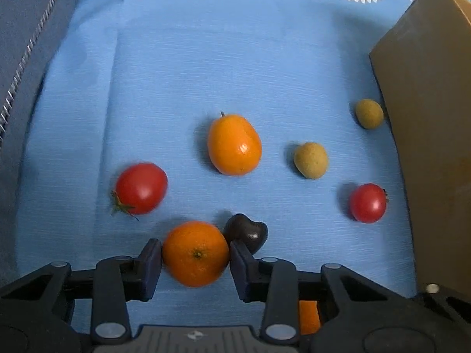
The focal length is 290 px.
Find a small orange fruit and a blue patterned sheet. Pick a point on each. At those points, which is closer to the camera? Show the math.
Small orange fruit: pixel (195, 250), depth ≈ 14.6 cm
Blue patterned sheet: pixel (258, 20), depth ≈ 25.8 cm
Compare the depths: 14.6 < 25.8
Answer: small orange fruit
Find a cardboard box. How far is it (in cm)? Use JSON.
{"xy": [425, 53], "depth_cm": 18.6}
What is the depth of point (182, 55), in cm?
23.4
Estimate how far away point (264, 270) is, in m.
0.103
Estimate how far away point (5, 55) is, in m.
0.153
